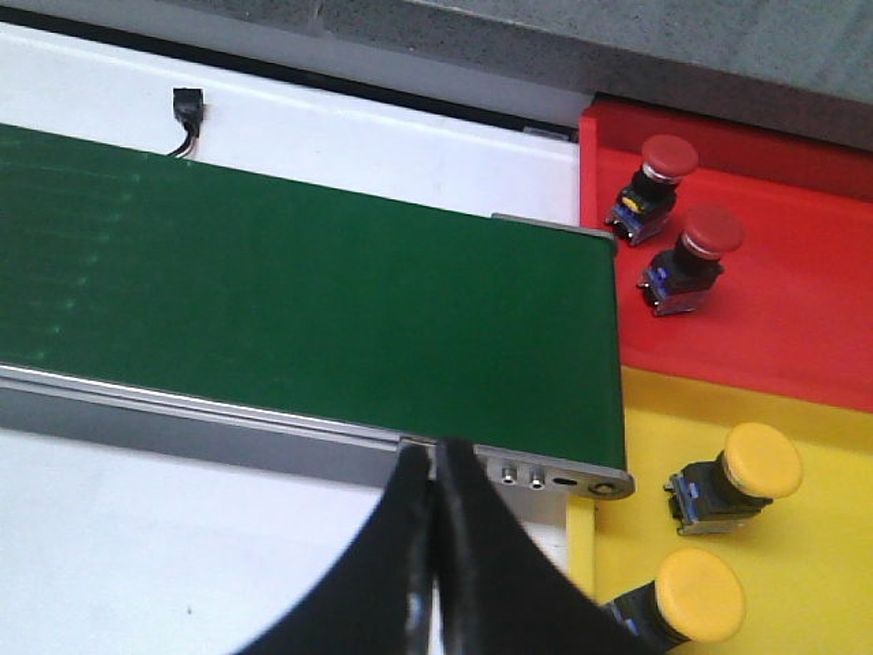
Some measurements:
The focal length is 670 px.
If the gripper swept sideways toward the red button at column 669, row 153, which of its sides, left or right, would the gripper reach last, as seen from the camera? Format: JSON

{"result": "right"}

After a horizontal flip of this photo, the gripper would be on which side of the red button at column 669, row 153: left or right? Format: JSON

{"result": "right"}

